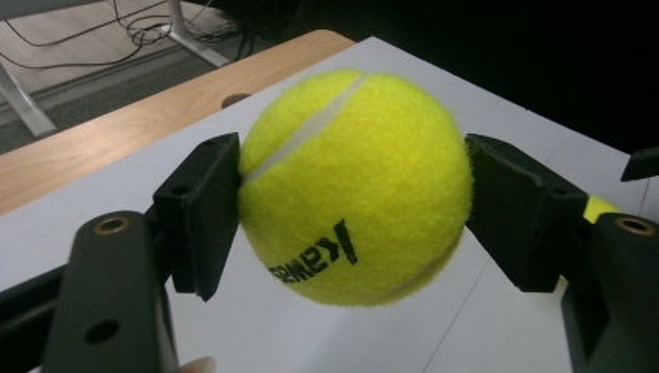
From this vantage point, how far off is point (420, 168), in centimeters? 8.0
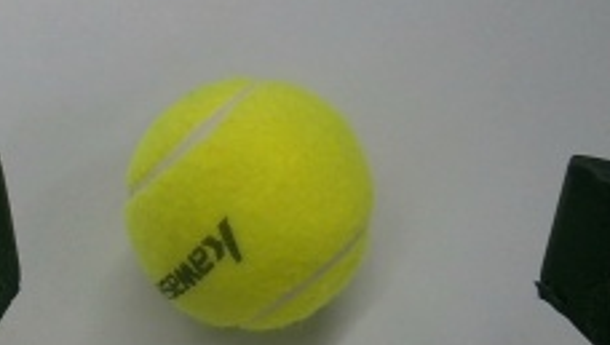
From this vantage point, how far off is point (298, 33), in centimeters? 24.7
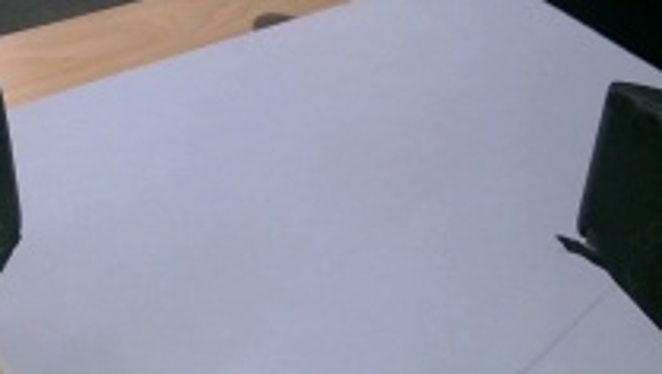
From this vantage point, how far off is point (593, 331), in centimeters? 39.3
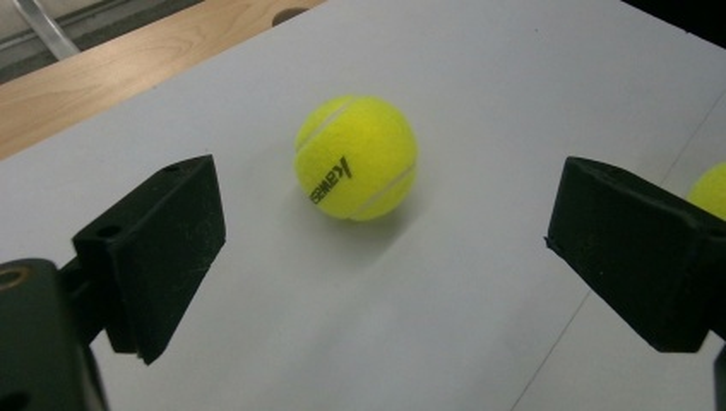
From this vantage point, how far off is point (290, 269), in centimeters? 20.3
